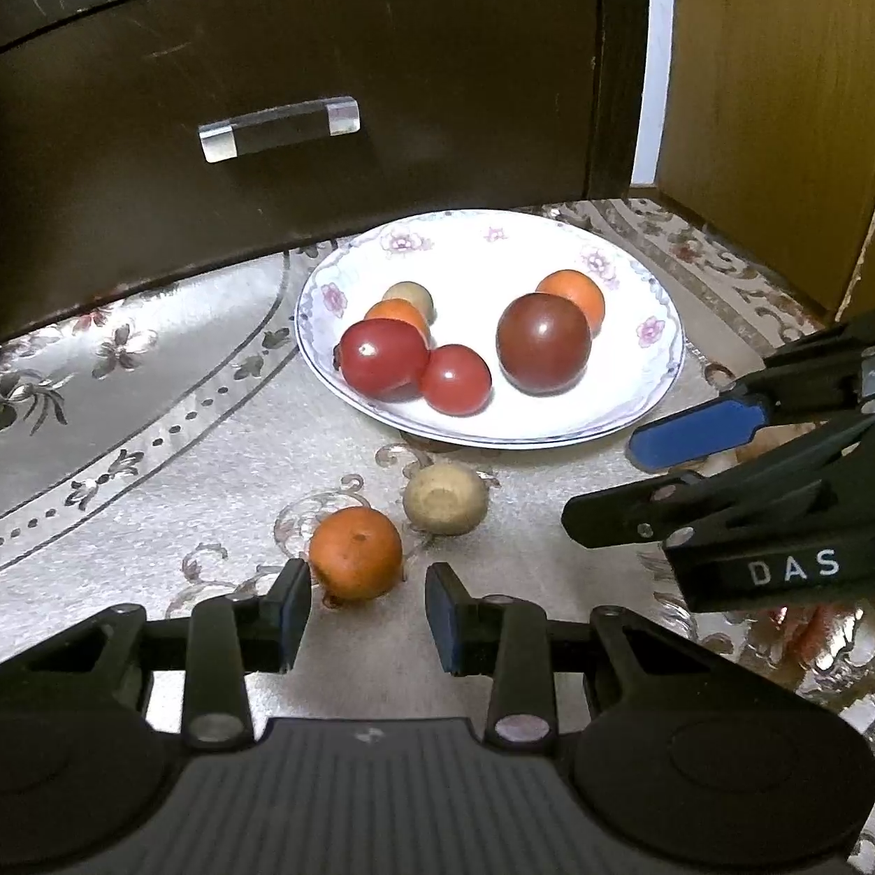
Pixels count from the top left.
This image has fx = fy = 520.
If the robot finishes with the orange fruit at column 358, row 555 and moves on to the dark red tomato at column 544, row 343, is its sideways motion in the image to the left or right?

right

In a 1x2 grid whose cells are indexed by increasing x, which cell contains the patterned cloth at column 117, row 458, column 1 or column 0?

column 0

